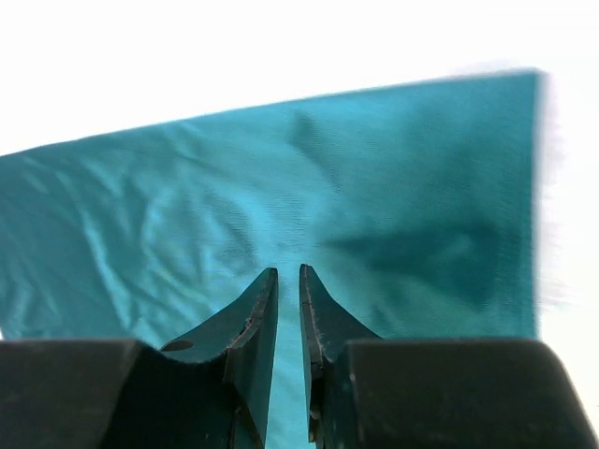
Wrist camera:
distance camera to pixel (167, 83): 0.172 meters
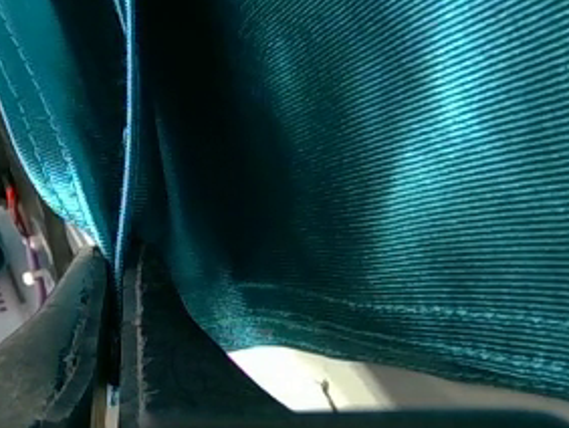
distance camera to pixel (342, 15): 0.118 meters
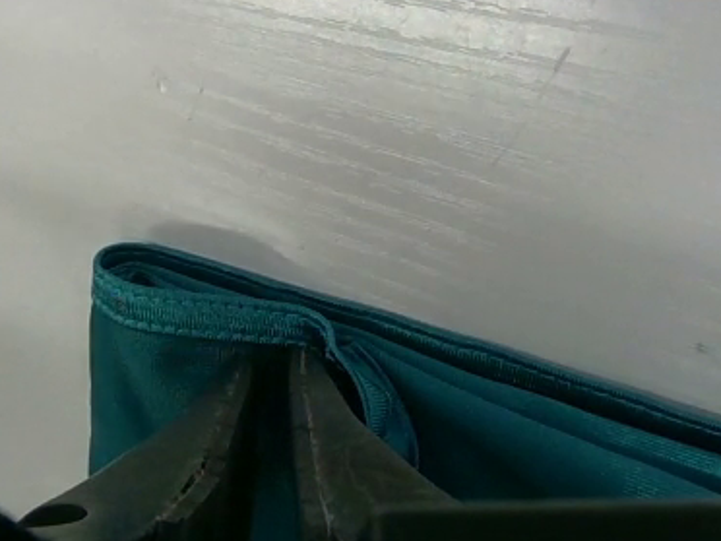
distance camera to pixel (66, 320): 0.176 meters
